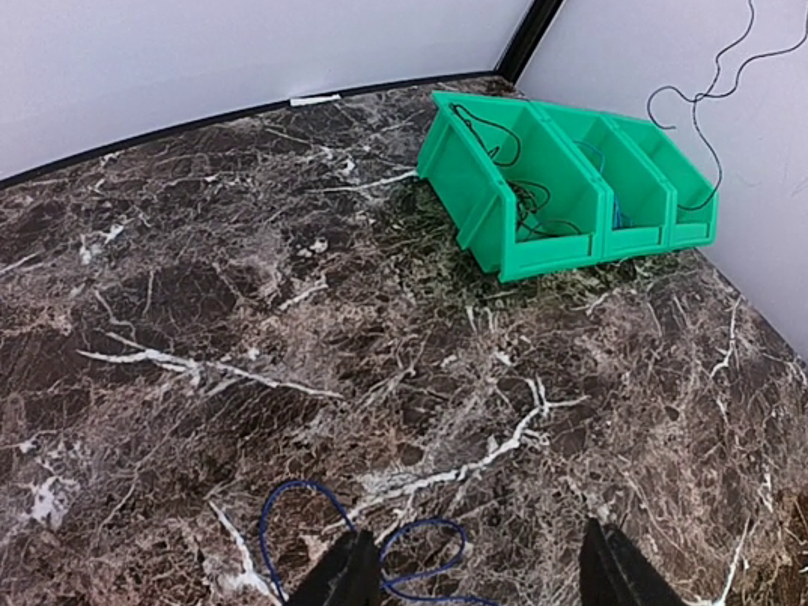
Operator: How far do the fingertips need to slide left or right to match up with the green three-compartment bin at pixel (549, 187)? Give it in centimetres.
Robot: 7.3 cm to the right, approximately.
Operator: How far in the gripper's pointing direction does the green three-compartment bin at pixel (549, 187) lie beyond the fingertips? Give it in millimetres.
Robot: 424 mm.
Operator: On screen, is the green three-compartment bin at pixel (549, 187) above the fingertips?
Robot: Yes.
